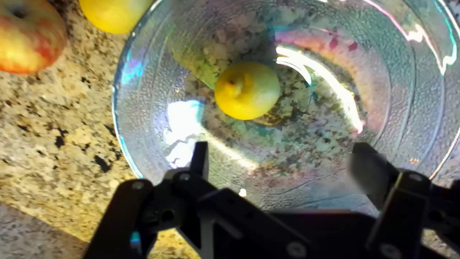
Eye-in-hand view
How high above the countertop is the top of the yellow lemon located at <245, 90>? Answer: 0.065 metres
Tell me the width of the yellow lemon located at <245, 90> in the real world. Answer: 0.066 metres
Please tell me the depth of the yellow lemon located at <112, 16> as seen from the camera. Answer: 0.237 metres
